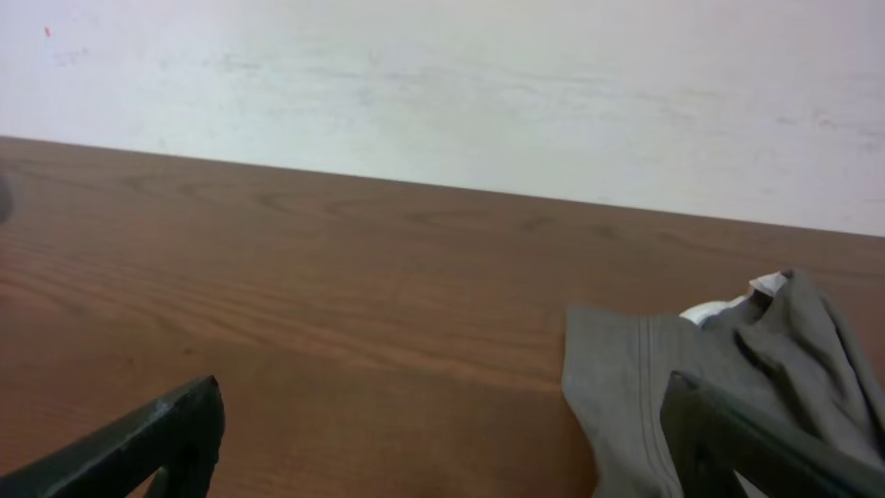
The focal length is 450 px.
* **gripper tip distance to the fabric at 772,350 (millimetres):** 329
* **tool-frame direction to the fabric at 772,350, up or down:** down
